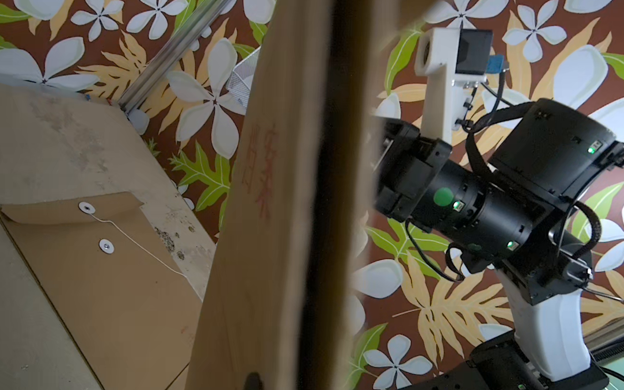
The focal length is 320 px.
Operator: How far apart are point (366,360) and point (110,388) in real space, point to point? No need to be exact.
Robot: 60 centimeters
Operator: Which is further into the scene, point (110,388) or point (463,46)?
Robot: point (110,388)
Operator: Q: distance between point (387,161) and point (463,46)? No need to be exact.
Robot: 10 centimeters
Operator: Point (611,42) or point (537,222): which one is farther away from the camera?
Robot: point (611,42)
